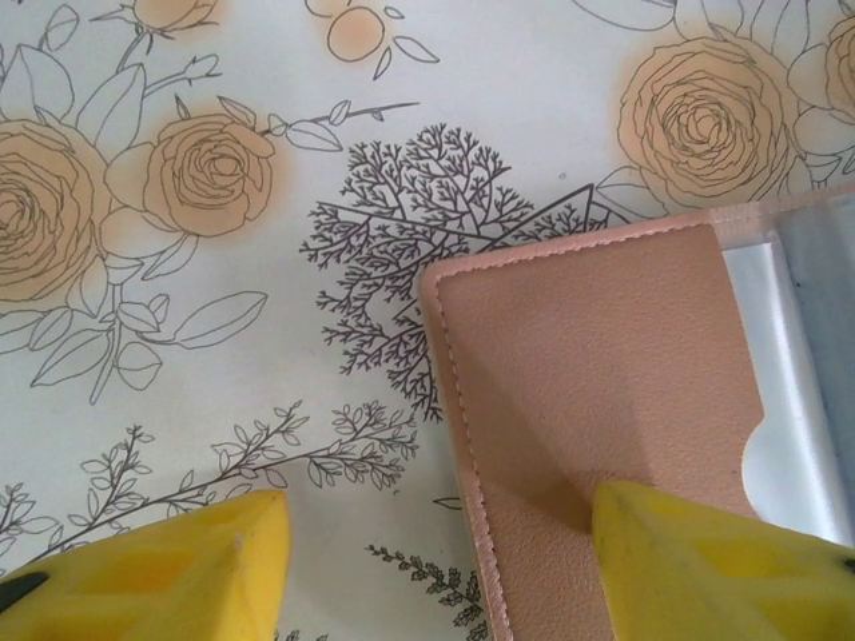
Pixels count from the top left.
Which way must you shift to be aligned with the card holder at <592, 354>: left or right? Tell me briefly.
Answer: Hmm, right.
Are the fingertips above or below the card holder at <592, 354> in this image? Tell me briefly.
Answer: In the image, the fingertips are below the card holder at <592, 354>.
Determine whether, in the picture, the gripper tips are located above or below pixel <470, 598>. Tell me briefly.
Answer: The gripper tips appear above pixel <470, 598> in the picture.
